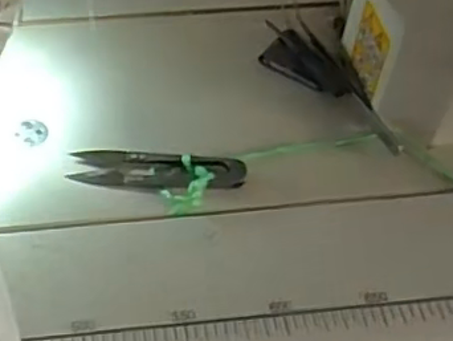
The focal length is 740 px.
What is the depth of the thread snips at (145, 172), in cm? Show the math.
Edge pixels: (71, 156), (247, 169)
True size across the view ~ 10.2 cm
Size in the image = sqrt((247 - 71)**2 + (169 - 156)**2) = 176 px
Distance from the camera = focal length * true size / size in the image = 740 * 10.2 / 176 = 42.9 cm
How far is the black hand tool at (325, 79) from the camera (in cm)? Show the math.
Edge pixels: (260, 54), (402, 150)
True size across the view ~ 10.9 cm
Size in the image = sqrt((402 - 260)**2 + (150 - 54)**2) = 171 px
Distance from the camera = focal length * true size / size in the image = 740 * 10.9 / 171 = 47.2 cm
